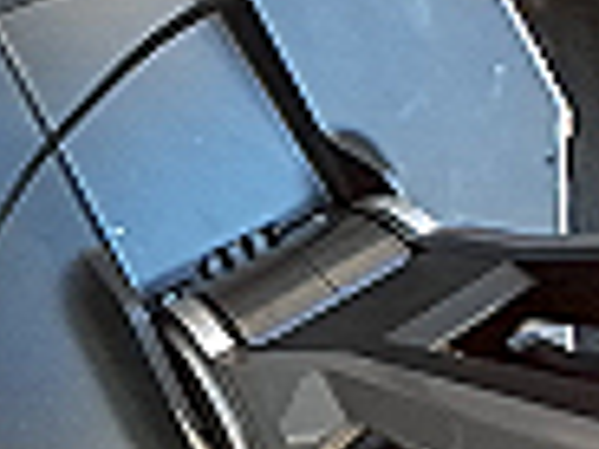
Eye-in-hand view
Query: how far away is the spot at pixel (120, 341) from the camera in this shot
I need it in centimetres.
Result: about 37.5 centimetres
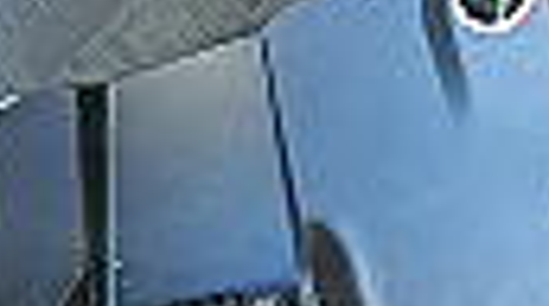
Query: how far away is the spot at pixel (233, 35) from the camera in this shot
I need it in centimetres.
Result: about 79.0 centimetres
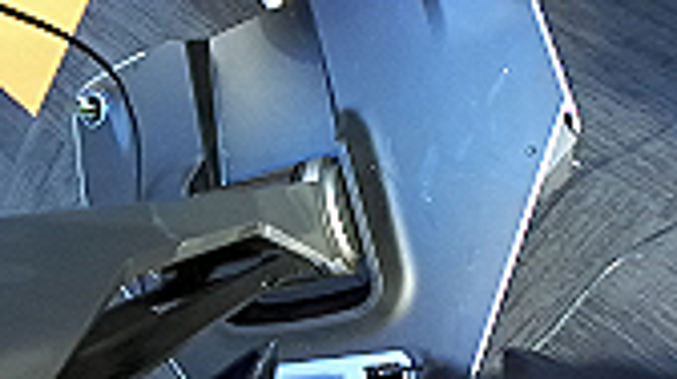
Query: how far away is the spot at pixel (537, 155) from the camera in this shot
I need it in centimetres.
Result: about 35.7 centimetres
